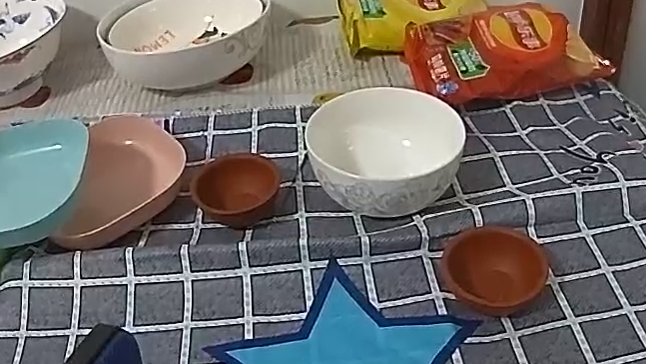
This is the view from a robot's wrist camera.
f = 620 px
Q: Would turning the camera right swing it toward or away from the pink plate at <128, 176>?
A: away from
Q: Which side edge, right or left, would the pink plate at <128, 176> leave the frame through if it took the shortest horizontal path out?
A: left
